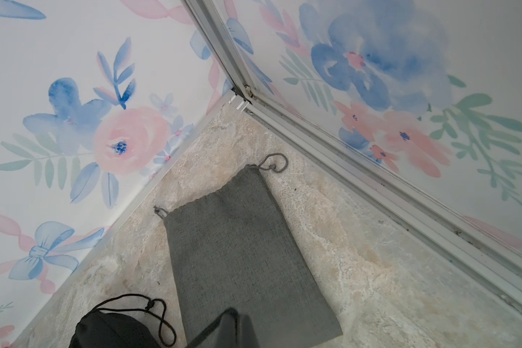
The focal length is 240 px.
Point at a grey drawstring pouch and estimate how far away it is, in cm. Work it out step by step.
Location: (236, 257)
Opposite edges: (176, 288), (299, 249)
Size in the image = √((299 − 176)² + (288 − 249)²) = 129 px
Actual size ≈ 20.2 cm
Depth = focal length × actual size / size in the image = 240 × 20.2 / 129 = 37.6 cm
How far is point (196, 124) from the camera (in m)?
0.484
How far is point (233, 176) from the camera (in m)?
0.465
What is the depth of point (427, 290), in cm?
28.1
